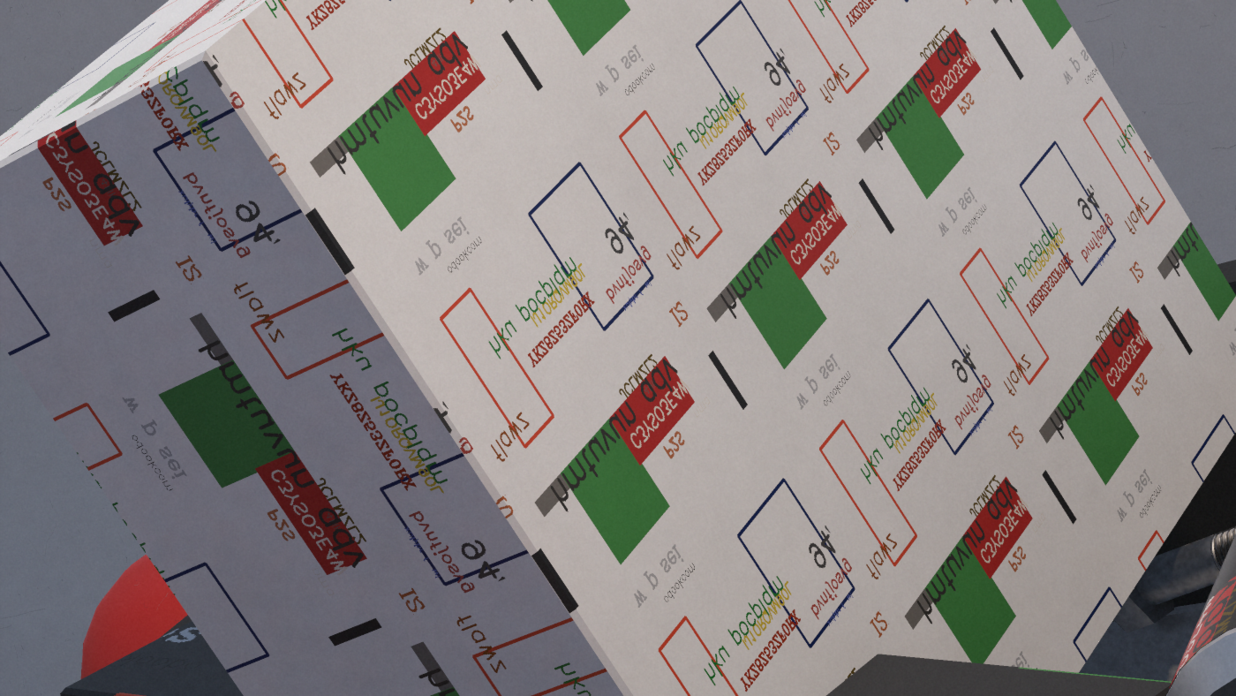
Say the depth of point <1214, 242>. Report lengths in centimeters. Roughly is fine. Reply in plain English. Point <1214, 242> sits about 107 centimetres away.
Say the depth of point <709, 681>. Report lengths in centimeters. Roughly is fine. Reply in plain English. Roughly 59 centimetres from the viewpoint.
What's the range from the camera to point <91, 679> (centimeters)? Roughly is fine. Reply in plain English. 69 centimetres, roughly.
Tell me the distance from the viewpoint to point <1026, 295>. Report lengths in centimeters. Roughly is fine. Reply in plain English. Point <1026, 295> sits about 69 centimetres away.
please estimate depth for point <934, 108>
Report lengths in centimeters. Roughly is fine. Reply in plain English. The camera is 68 centimetres from point <934, 108>.
Less than 90 centimetres from the camera: is that where point <539, 397> is? Return a boolean. True
Tell me how far into the scene point <507, 382> sits, measured from the camera. Report lengths in centimeters. Roughly is fine. Reply in plain English. 58 centimetres or so.
dist point <709, 681> to point <539, 397> (centimeters)? Roughly is fine. Reply in plain English. ~5 centimetres
